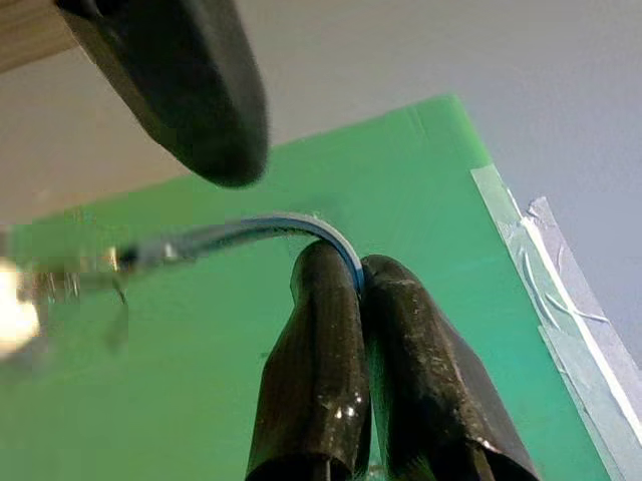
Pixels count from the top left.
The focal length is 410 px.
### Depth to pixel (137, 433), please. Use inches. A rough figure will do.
12 inches

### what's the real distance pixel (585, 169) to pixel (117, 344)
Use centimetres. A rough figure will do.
44 centimetres

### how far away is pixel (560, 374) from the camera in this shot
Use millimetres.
284 millimetres

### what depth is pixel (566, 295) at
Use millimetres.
309 millimetres

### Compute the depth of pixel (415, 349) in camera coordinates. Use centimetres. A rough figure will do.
6 centimetres

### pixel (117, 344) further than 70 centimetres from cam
no

